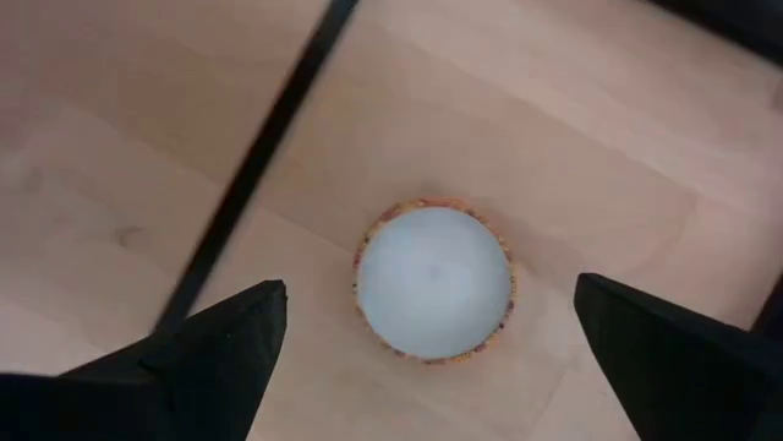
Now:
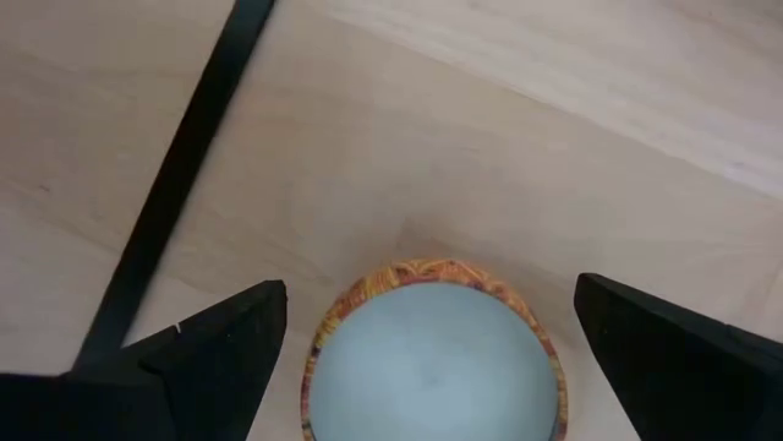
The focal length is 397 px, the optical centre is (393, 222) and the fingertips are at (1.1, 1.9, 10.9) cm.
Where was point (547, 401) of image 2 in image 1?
[503, 288]
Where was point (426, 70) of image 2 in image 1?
[451, 75]
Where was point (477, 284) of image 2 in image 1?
[470, 212]
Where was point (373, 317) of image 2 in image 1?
[404, 227]
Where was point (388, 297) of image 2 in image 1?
[415, 214]
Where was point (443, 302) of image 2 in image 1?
[447, 221]
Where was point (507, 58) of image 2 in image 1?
[508, 71]
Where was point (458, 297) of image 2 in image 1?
[456, 218]
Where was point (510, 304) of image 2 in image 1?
[488, 226]
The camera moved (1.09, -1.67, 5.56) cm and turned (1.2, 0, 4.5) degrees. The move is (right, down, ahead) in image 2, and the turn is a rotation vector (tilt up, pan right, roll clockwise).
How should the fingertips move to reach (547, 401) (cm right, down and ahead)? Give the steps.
Match in image 1: (503, 288)
Lens distortion: small
Without the rotation = (503, 288) rotated by (-1.2, 0, -4.5) degrees = (509, 288)
Parallax in y = 288 − 401 = -113 px
Pixels from centre = 288 − 222 = 66 px
Depth = (focal length × move down − pixels from centre × move ahead) / parallax = (397 × (-1.67) − 66 × 5.56) / (-113) = (-662.99 − 366.96) / (-113) = -1029.95 / (-113) = 9.1 cm
Right of the camera = (x − centre x) × depth / focal length = (547 − 393) × 9.1 / 397 = 3.5 cm
Down from the camera = (y − centre y) × depth / focal length = (401 − 222) × 9.1 / 397 = 4.1 cm
Offset = (right, down, depth) − fingertips = (3.5, 4.1, 9.1) − (1.1, 1.9, 10.9) = (2.4, 2.2, -1.8) cm
If I closed now, would that point be between the fingertips? maybe
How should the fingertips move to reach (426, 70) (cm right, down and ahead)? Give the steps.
Match in image 1: (451, 75)
Lens distortion: small
Without the rotation = (451, 75) rotated by (-1.2, 0, -4.5) degrees = (439, 80)
Parallax in x = 439 − 426 = 13 px
Pixels from centre = 439 − 393 = 46 px
Depth = (focal length × move right − pixels from centre × move ahead) / parallax = (397 × 1.09 − 46 × 5.56) / 13 = (432.73 − 255.76) / 13 = 176.97 / 13 = 13.6 cm
Right of the camera = (x − centre x) × depth / focal length = (426 − 393) × 13.6 / 397 = 1.1 cm
Down from the camera = (y − centre y) × depth / focal length = (70 − 222) × 13.6 / 397 = -5.2 cm
Offset = (right, down, depth) − fingertips = (1.1, -5.2, 13.6) − (1.1, 1.9, 10.9) = (0.0, -7.1, 2.7) cm
If I closed now, would that point be between the fingertips? no
